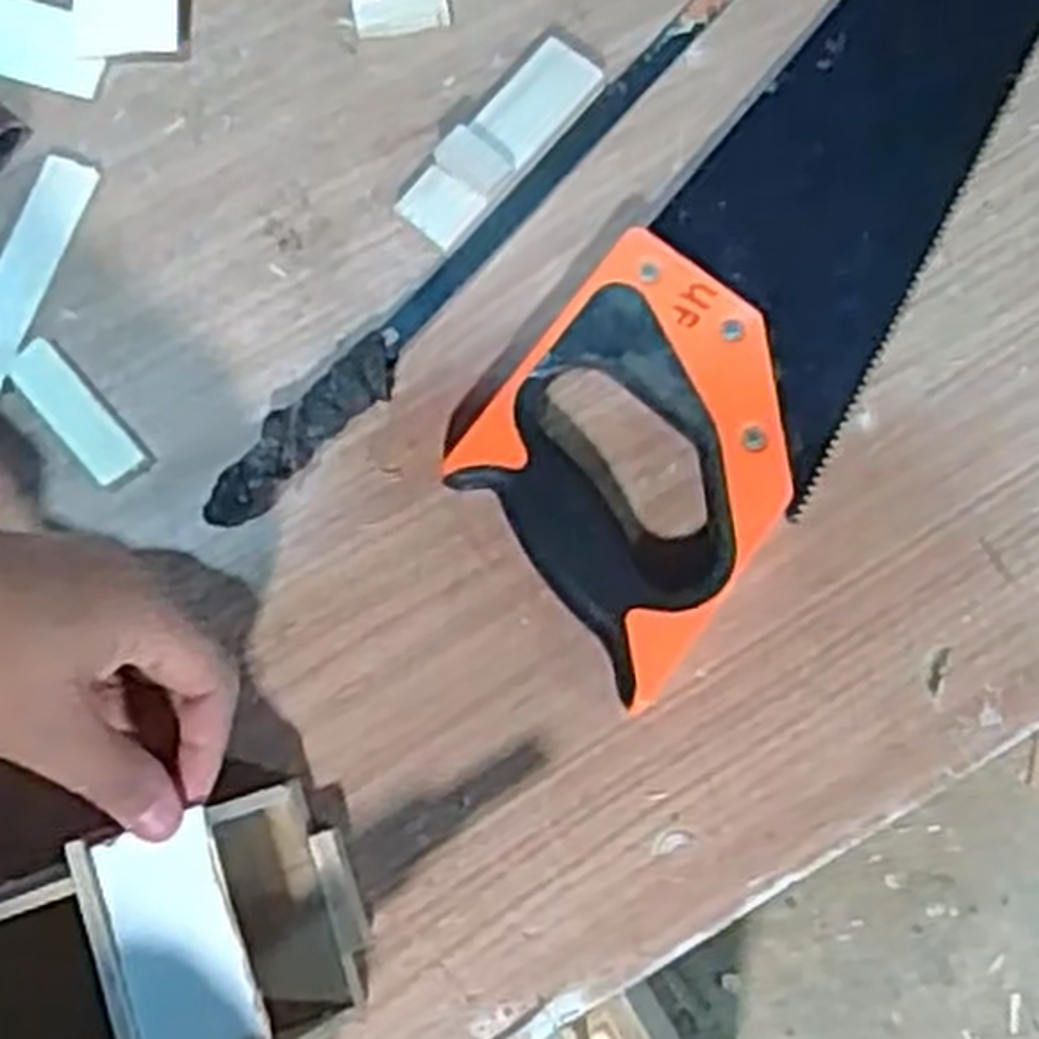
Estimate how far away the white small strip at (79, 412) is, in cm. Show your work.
Edges: (19, 350), (132, 478)
Physical span ≈ 6.5 cm
Span in pixels = √((132 - 19)² + (478 - 350)²) = 171 px
Focal length ≈ 1330 px
Distance = focal length · physical span / span in pixels = 1330 · 6.5 / 171 = 50.6 cm
